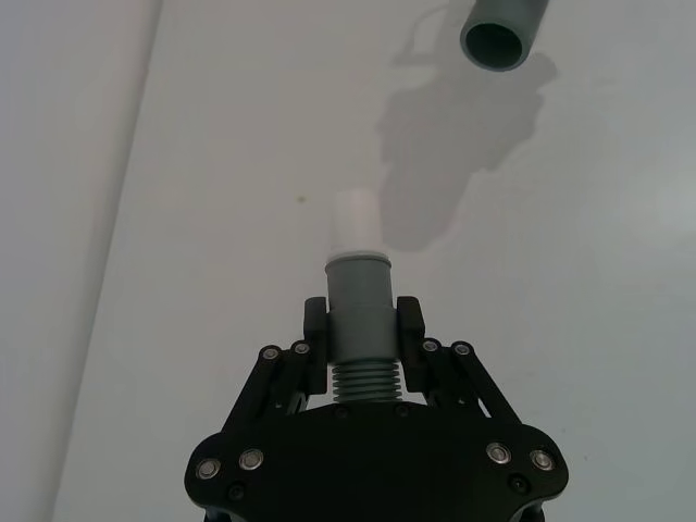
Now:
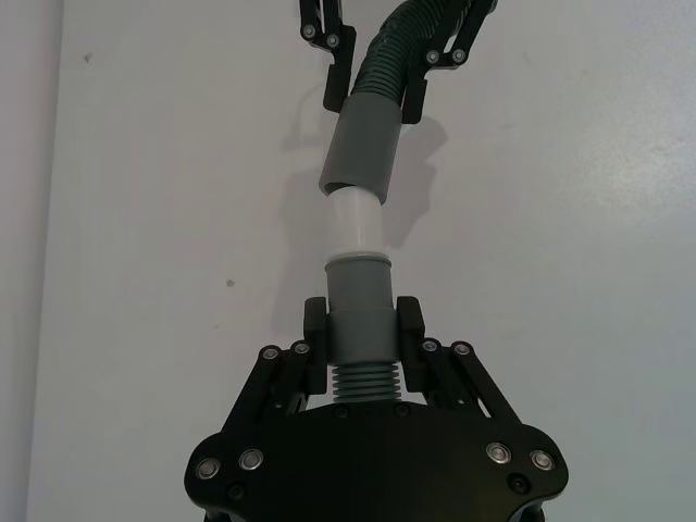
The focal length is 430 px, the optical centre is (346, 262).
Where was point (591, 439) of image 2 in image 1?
[664, 402]
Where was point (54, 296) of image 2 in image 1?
[161, 171]
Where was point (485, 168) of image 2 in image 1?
[600, 133]
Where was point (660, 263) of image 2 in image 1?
out of view
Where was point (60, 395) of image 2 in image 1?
[151, 255]
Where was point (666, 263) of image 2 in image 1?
out of view
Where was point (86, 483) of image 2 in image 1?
[162, 334]
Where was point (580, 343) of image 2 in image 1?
[669, 311]
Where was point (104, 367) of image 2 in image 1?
[196, 239]
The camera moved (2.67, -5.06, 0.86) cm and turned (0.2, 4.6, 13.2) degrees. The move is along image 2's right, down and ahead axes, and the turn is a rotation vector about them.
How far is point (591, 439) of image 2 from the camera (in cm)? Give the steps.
Same point in image 1: (664, 402)
Lens distortion: small
With the camera's turn undone = (664, 402) rotated by (-0.2, -4.6, -13.2) degrees = (636, 327)
Parallax in y = 327 - 439 = -112 px
Pixels from centre = 327 - 262 = 65 px
Depth = (focal length × move down - pixels from centre × move ahead) / parallax = (430 × (-5.06) - 65 × 0.86) / (-112) = (-2175.8 - 55.9) / (-112) = -2231.7 / (-112) = 19.9 cm
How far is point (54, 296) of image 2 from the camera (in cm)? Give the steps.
Same point in image 1: (161, 171)
Lens distortion: small
With the camera's turn undone = (161, 171) rotated by (-0.2, -4.6, -13.2) degrees = (102, 219)
Parallax in y = 219 - 296 = -77 px
Pixels from centre = 219 - 262 = -43 px
Depth = (focal length × move down - pixels from centre × move ahead) / parallax = (430 × (-5.06) - (-43) × 0.86) / (-77) = (-2175.8 - (-36.98)) / (-77) = -2138.82 / (-77) = 27.8 cm
